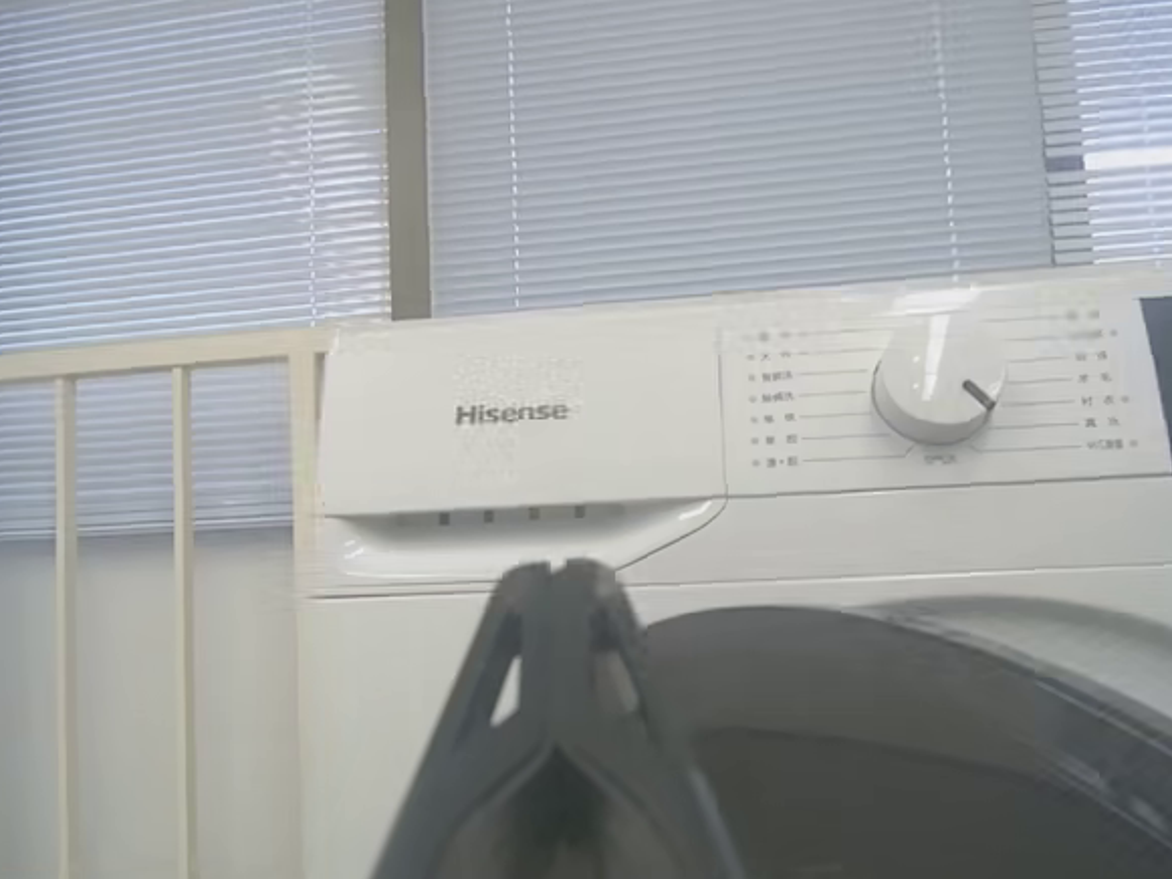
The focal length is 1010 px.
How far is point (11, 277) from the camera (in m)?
1.283
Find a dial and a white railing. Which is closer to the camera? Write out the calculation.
Dial: pixel (936, 382), depth ≈ 41.6 cm
White railing: pixel (273, 347), depth ≈ 119.2 cm
Depths: 41.6 < 119.2
Answer: dial
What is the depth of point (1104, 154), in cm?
120.1
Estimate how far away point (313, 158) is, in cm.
125.7
